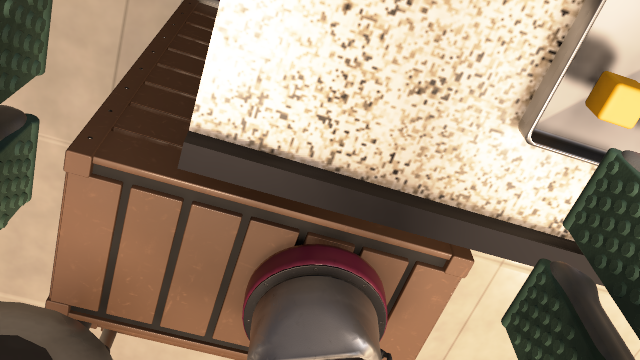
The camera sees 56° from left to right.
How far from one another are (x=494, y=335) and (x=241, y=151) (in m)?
1.63

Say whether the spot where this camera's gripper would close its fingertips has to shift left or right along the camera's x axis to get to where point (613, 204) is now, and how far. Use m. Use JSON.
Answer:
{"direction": "right", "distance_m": 0.059}

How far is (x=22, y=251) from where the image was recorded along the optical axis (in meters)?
1.81

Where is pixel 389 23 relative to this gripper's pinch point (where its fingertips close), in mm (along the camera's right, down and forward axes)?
(63, -137, 410)

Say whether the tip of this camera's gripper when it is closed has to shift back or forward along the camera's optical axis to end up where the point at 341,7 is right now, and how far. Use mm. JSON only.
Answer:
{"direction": "forward", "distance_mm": 403}

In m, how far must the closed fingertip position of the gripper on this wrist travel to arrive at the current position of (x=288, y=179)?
0.46

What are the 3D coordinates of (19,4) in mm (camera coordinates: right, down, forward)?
(-49, -28, 98)

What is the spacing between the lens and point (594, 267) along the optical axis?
121 millimetres

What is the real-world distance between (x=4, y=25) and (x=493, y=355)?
212.4 centimetres

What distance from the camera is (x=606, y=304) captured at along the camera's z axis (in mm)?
1916

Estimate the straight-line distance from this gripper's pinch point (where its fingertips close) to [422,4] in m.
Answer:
0.44

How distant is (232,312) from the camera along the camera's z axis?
796 mm

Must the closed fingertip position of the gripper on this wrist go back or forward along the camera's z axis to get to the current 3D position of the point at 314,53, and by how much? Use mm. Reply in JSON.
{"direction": "forward", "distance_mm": 424}

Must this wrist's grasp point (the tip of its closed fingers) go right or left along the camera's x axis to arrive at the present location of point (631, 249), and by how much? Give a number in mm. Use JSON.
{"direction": "right", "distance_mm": 58}

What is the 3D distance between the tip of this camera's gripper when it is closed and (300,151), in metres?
0.48

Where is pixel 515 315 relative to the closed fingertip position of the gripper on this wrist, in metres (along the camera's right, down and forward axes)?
(0.047, 0.033, 0.013)

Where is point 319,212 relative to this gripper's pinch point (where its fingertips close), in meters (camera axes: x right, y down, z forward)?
(0.001, 0.041, 0.606)

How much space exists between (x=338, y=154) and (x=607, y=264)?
1.615ft

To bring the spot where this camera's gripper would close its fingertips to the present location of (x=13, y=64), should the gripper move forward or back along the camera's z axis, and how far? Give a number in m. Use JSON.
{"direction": "back", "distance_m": 0.027}

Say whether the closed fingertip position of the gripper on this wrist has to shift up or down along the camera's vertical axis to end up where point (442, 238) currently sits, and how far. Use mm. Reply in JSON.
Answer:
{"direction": "down", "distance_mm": 62}
